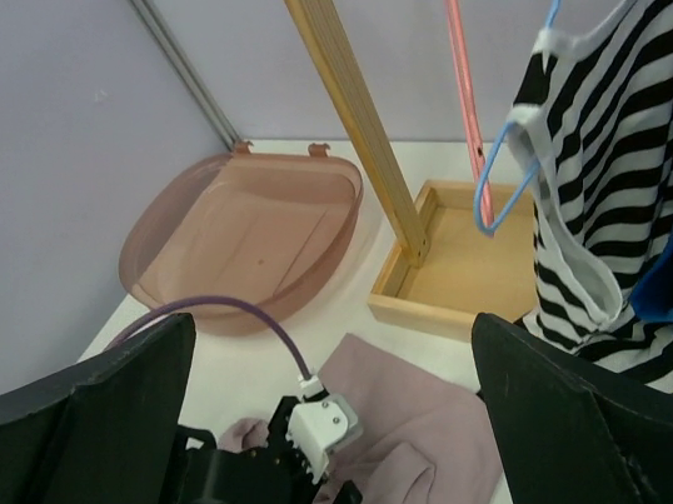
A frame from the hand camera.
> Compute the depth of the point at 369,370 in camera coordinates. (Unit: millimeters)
It's roughly 654 mm from the lens.
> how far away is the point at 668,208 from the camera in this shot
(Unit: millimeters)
Somewhere near 501 mm.
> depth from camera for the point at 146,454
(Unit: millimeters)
About 111 mm.
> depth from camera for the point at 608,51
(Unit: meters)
That's 0.317 m.
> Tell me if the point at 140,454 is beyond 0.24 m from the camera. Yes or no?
No
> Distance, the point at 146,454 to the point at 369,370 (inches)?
My estimate is 22.1 in.
